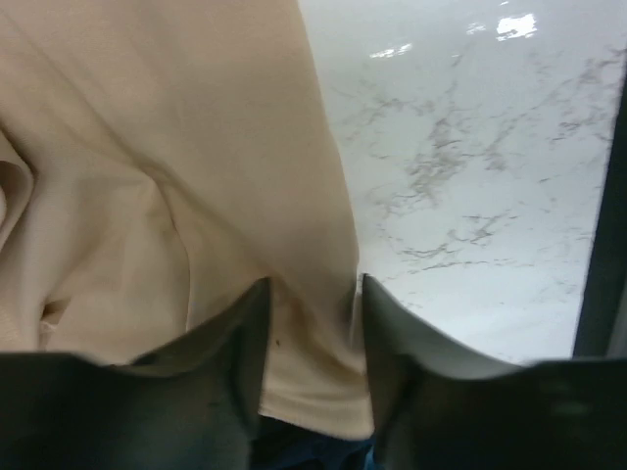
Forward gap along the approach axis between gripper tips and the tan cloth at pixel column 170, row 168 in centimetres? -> 3.3
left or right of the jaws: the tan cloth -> left
